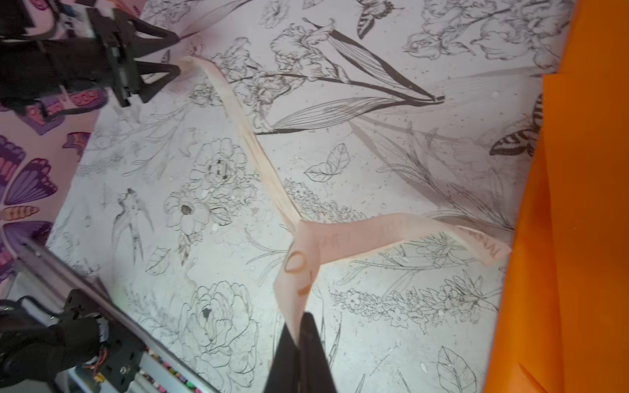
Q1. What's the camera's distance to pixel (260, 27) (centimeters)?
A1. Approximately 41.6 cm.

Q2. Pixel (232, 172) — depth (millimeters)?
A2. Approximately 383 mm.

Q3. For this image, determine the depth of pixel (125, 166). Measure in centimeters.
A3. Approximately 45.6 cm.

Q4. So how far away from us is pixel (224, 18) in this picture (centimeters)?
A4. Approximately 44.5 cm.

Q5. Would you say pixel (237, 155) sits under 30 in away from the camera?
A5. Yes.

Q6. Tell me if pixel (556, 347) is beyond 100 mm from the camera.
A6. Yes.

